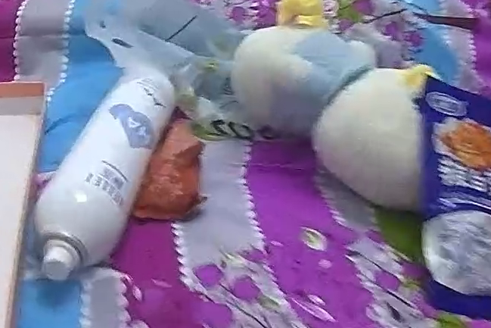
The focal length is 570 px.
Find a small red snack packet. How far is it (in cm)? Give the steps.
Location: (173, 181)
Edges: (148, 161), (200, 177)
Size in pixels = √((200 - 148)² + (177 - 161)²) = 54 px
Real size ≈ 4.1 cm
Distance = focal length × real size / size in pixels = 570 × 4.1 / 54 = 43.3 cm
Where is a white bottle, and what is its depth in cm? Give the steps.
Location: (104, 176)
Edges: (65, 156), (138, 189)
Size in pixels = √((138 - 65)² + (189 - 156)²) = 80 px
Real size ≈ 5.4 cm
Distance = focal length × real size / size in pixels = 570 × 5.4 / 80 = 38.5 cm
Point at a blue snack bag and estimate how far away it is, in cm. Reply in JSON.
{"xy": [476, 202], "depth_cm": 39.9}
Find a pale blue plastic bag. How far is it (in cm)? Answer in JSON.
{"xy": [147, 9], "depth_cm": 50.9}
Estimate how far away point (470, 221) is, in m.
0.392
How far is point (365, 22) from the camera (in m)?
0.653
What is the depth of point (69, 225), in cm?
32.6
